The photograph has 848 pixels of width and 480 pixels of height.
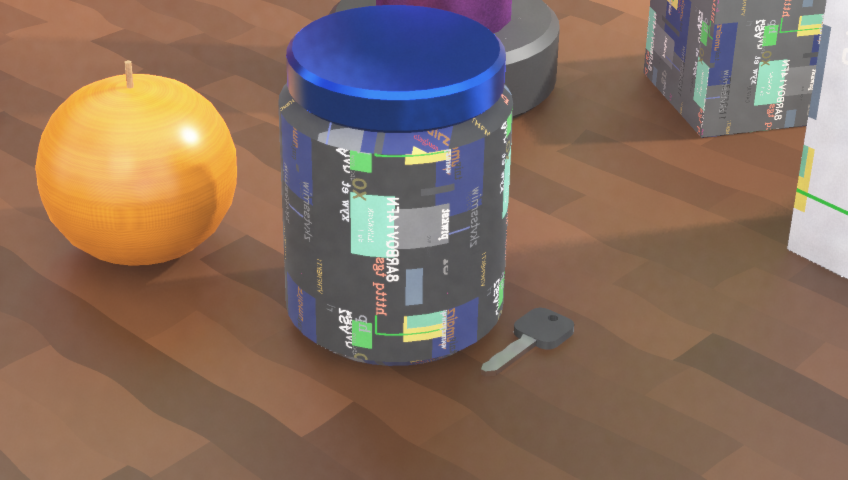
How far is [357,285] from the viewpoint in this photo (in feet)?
1.755

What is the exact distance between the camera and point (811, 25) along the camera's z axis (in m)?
0.693

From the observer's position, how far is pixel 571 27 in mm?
813

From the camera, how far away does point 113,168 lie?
567mm

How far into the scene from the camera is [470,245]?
0.536m

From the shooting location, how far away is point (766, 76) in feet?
2.300

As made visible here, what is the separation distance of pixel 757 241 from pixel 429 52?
182 millimetres

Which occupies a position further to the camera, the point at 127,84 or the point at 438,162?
the point at 127,84

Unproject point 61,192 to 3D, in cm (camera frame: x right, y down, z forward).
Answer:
(-13.3, -1.7, 57.7)

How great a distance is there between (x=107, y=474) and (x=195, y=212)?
4.60 inches

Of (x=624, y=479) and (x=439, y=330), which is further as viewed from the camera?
(x=439, y=330)

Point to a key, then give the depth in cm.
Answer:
(531, 335), 56.9 cm

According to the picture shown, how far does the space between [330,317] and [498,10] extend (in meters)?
0.224

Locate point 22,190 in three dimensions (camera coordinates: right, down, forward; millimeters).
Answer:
(-169, -21, 660)

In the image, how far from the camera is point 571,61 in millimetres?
778

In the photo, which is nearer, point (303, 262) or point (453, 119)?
point (453, 119)

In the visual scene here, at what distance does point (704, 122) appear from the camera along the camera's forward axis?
70.5 cm

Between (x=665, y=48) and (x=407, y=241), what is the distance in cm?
25.9
